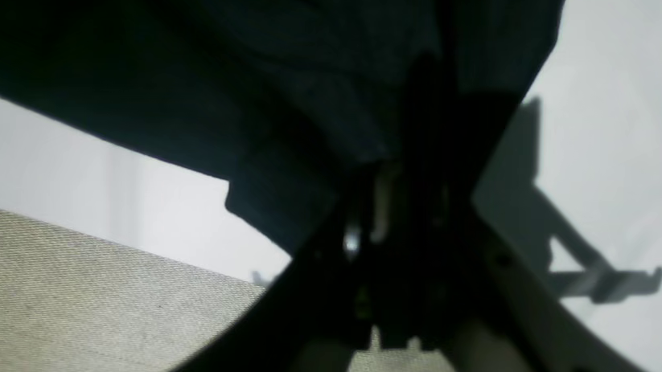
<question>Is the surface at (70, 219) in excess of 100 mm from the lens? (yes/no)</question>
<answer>yes</answer>
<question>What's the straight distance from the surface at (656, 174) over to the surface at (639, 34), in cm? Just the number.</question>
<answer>5.8</answer>
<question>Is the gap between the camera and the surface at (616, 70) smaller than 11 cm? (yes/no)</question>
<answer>no</answer>
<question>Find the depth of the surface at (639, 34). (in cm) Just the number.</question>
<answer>14.6</answer>
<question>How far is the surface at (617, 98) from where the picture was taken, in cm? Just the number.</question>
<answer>15.5</answer>
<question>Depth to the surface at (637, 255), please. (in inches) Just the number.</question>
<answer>7.1</answer>
